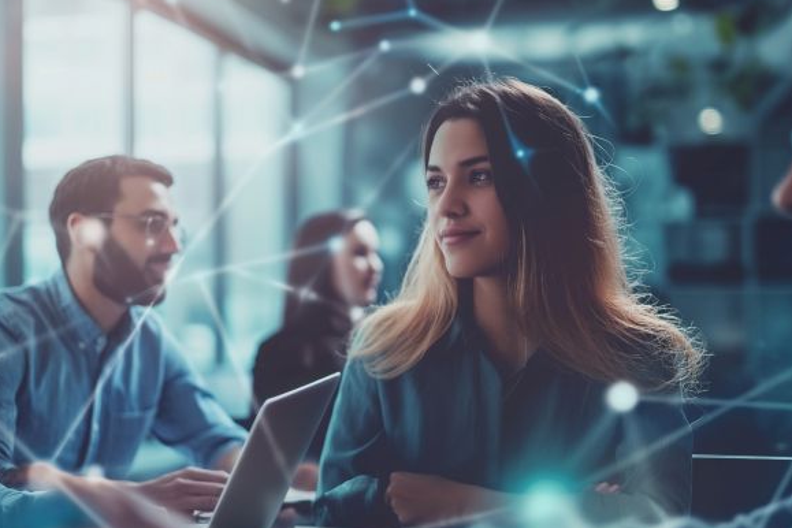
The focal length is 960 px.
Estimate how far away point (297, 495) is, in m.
1.502
